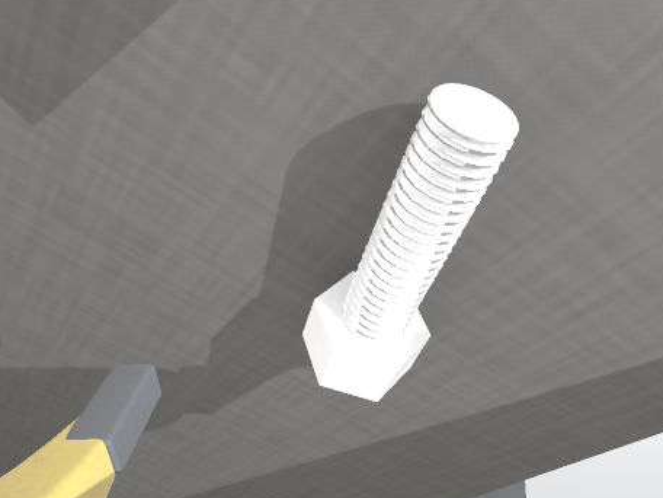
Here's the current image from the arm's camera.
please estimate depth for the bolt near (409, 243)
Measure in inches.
Maybe 4.8 inches.
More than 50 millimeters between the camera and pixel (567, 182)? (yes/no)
yes
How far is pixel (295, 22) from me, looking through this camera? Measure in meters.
Looks like 0.117 meters.
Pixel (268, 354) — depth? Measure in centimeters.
Roughly 20.5 centimeters.
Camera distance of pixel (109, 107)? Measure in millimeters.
About 142 millimeters.
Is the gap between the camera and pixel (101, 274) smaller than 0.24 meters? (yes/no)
yes
